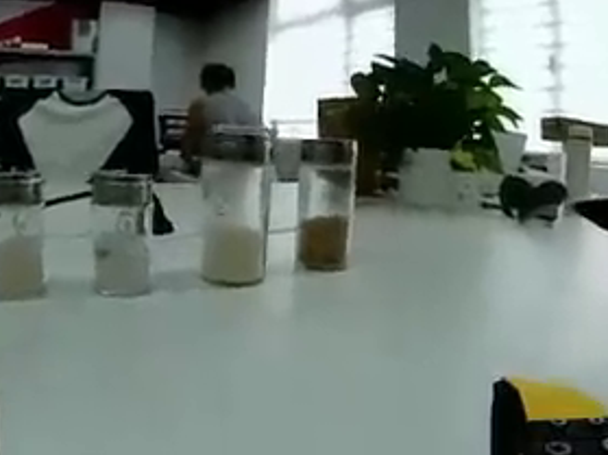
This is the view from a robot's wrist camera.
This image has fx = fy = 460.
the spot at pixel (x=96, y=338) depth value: 23.7 centimeters
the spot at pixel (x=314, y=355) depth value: 25.3 centimeters
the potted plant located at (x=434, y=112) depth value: 94.2 centimeters
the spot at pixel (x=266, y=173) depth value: 35.8 centimeters
